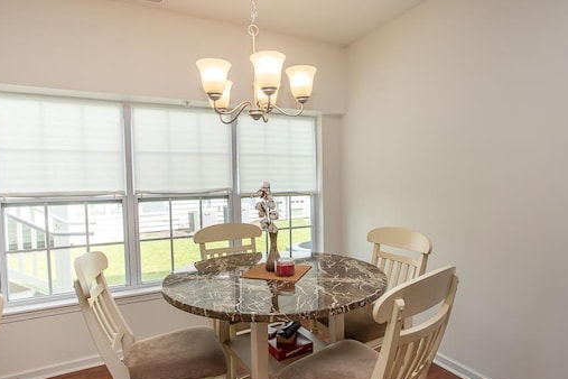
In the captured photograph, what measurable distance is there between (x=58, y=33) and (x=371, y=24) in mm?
2336

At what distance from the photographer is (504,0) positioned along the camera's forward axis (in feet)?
6.61

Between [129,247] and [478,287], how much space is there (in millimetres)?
2610

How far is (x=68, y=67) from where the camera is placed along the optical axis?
2.38 meters

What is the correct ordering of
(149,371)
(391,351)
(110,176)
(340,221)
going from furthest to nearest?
(340,221)
(110,176)
(149,371)
(391,351)

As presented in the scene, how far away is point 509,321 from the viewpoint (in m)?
1.99

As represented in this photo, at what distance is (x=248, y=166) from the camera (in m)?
3.15

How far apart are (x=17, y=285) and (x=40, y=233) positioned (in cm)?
40

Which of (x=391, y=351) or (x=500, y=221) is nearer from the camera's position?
(x=391, y=351)

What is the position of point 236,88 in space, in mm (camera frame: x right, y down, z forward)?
(-392, -847, 2904)

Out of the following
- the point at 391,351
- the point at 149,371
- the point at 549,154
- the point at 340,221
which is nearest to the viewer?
the point at 391,351

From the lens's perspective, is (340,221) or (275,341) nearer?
(275,341)

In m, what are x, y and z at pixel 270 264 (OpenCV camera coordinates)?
(-0.07, 0.40, 1.80)

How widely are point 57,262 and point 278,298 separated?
81.0 inches

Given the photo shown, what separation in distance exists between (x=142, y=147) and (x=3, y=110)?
89 cm

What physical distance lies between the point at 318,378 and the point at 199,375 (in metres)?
0.54

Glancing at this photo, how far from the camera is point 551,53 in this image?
1.79 m

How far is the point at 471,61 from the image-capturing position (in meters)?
2.21

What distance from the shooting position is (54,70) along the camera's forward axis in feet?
7.68

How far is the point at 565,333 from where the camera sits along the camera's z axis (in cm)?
172

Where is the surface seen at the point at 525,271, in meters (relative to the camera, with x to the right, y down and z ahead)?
(1.40, 0.48, 1.90)

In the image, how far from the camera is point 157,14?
2631mm

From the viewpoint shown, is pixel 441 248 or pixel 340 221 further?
pixel 340 221
